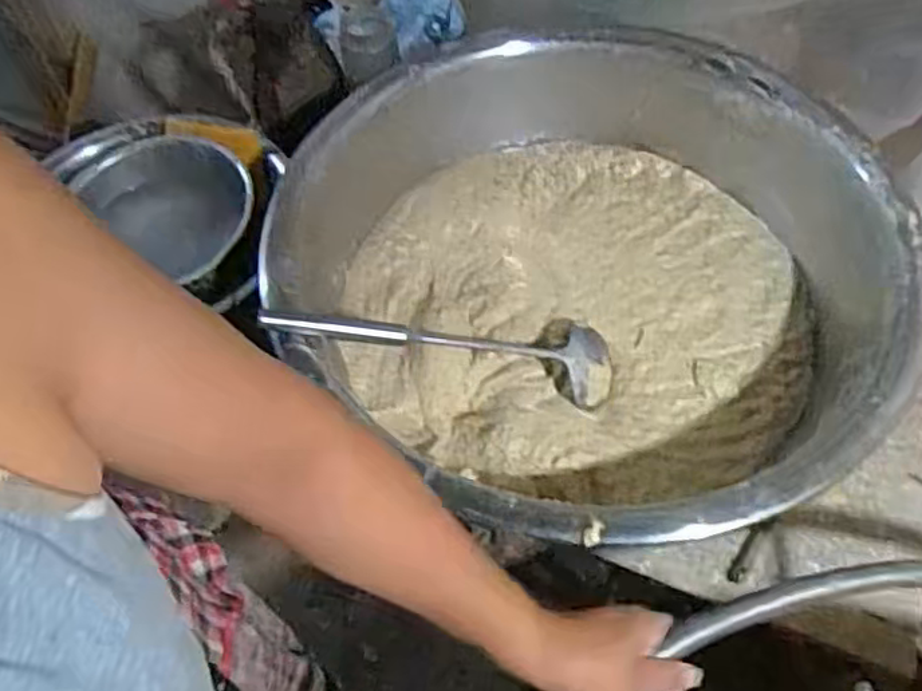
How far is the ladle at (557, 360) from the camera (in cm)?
74.7
